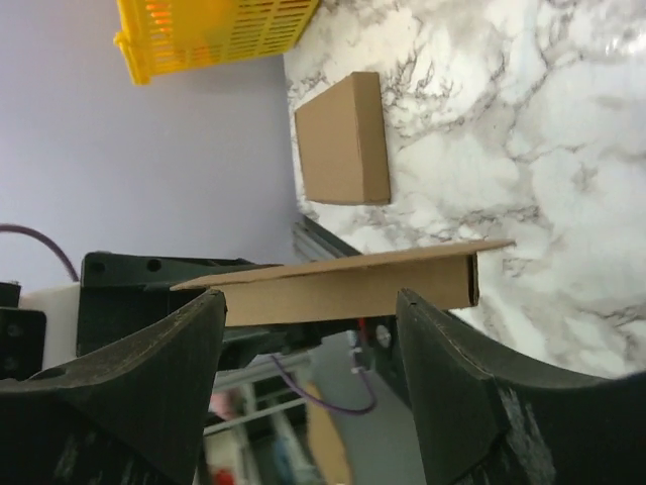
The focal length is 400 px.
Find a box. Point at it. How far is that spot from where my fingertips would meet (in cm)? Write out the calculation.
Where the fingertips would meet: at (309, 297), depth ≈ 14.9 cm
Box: at (339, 125), depth ≈ 44.8 cm
Ahead = object depth − fingertip depth = 44.8 − 14.9 = 29.9 cm
Right of the fingertips ≈ 2.2 cm
Down from the fingertips ≈ -15.4 cm
Distance = √(ahead² + right² + down²) = √(29.9² + 2.2² + (-15.4)²) = 33.7 cm
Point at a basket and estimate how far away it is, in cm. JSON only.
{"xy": [169, 35], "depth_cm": 46.0}
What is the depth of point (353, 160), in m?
0.43
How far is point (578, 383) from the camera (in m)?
0.06
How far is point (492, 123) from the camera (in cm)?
28.1
